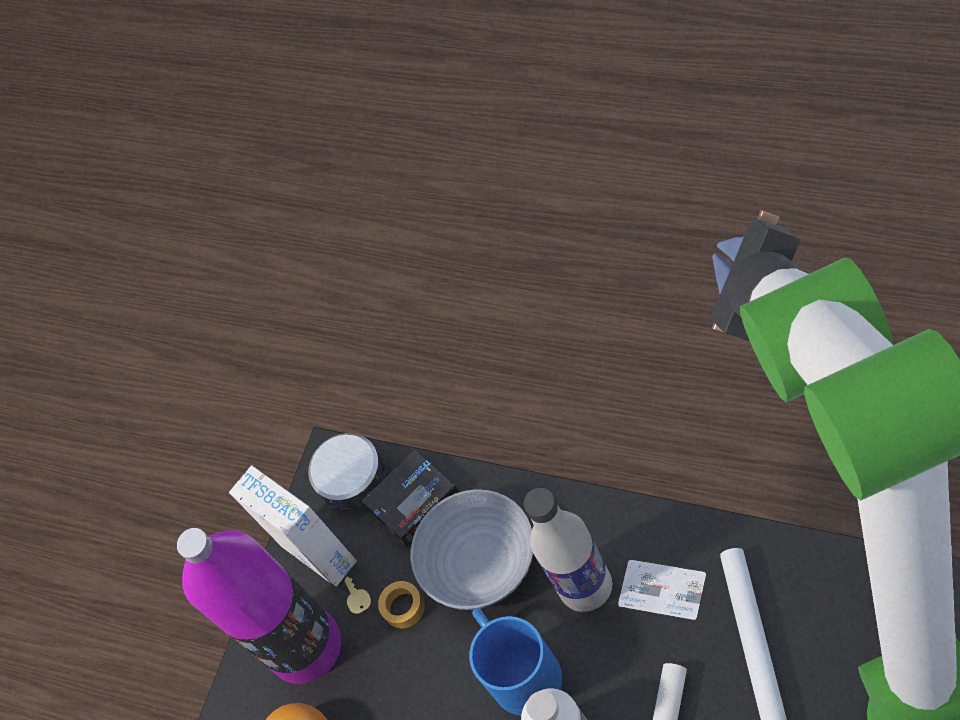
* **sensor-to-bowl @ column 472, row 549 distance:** 5.8 feet
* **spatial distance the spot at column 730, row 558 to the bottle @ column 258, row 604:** 1.6 feet
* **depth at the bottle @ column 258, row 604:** 5.1 feet
